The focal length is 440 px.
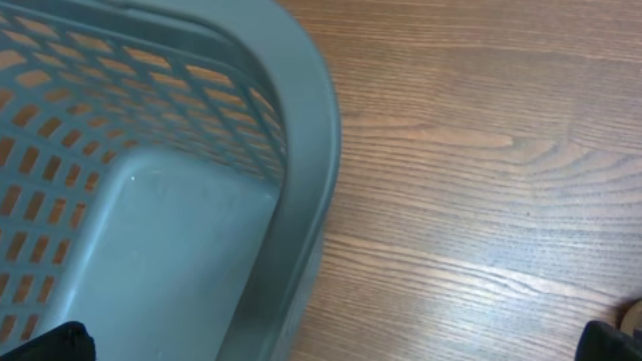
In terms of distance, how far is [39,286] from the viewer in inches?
15.77

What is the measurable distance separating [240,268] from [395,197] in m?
0.162

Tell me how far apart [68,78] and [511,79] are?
1.237ft

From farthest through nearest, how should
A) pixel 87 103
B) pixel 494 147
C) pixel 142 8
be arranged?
pixel 494 147, pixel 87 103, pixel 142 8

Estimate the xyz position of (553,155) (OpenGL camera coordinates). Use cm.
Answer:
(21.2, 2.3, -39.5)

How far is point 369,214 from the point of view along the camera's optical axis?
0.413 metres

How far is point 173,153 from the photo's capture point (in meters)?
0.439

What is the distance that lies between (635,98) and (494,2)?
16.0cm

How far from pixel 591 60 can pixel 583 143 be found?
0.270 feet

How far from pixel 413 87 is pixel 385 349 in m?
0.251

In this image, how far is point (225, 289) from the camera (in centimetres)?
41.1

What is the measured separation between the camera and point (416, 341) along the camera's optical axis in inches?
14.97

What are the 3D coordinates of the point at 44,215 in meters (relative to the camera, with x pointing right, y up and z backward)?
(-0.244, -0.031, -0.382)

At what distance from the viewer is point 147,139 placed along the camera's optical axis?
41.3 cm

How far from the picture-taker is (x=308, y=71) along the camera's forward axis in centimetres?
14.9

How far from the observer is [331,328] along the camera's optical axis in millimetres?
396

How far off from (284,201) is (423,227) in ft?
0.937

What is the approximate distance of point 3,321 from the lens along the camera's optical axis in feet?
1.212

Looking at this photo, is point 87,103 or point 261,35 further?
point 87,103

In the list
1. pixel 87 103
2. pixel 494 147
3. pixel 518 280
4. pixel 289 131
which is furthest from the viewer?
pixel 494 147

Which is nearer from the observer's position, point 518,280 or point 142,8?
point 142,8

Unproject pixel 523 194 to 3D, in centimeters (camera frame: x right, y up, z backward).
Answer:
(18.4, -1.3, -39.2)

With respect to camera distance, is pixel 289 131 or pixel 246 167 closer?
pixel 289 131
